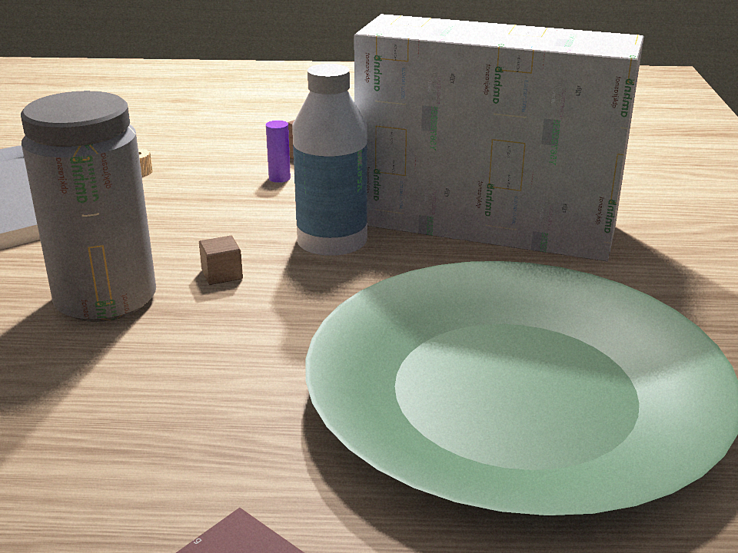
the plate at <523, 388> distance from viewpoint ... 54.2 cm.
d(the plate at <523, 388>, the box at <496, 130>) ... 21.1 cm.
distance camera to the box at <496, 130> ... 66.4 cm.
